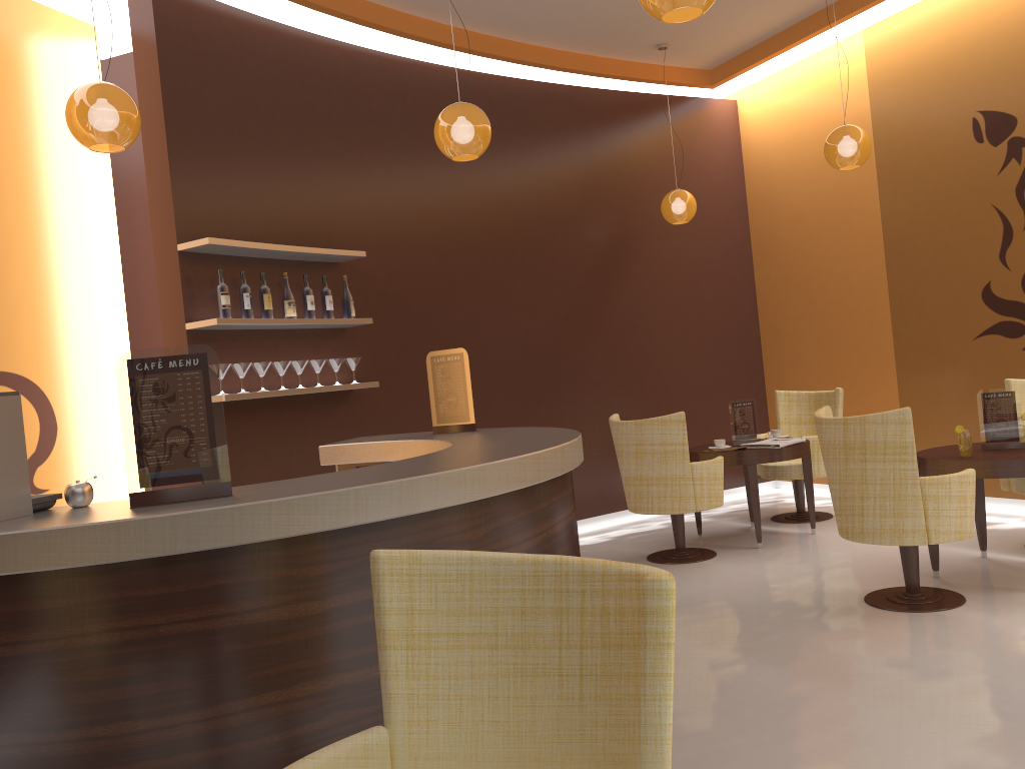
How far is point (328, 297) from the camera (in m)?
5.728
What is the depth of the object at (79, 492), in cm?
251.4
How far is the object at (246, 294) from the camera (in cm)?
521.4
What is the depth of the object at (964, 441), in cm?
472.9
